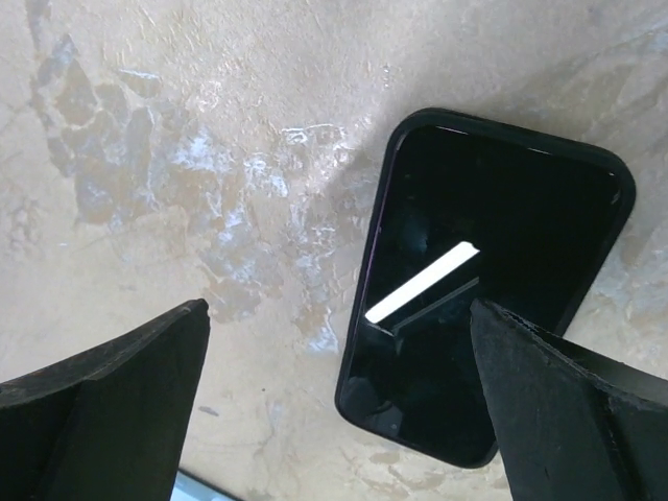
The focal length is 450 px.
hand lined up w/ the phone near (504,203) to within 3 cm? No
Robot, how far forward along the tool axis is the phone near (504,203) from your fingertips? 2.7 cm
